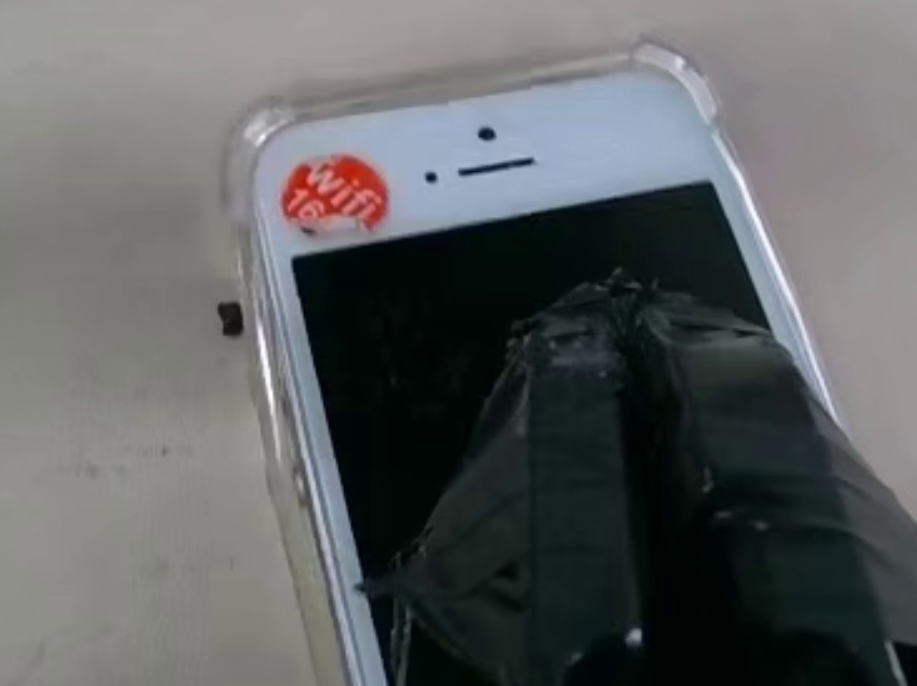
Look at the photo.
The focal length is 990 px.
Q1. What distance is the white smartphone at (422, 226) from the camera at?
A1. approximately 4.1 inches

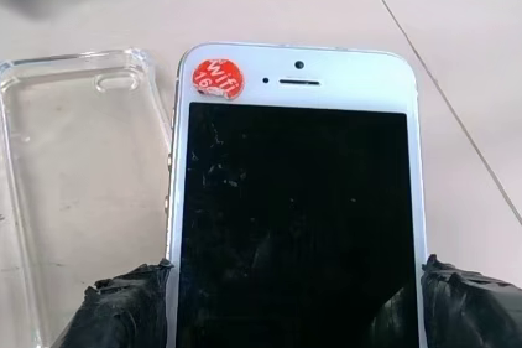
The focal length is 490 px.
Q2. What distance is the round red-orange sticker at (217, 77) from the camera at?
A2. approximately 4.7 inches

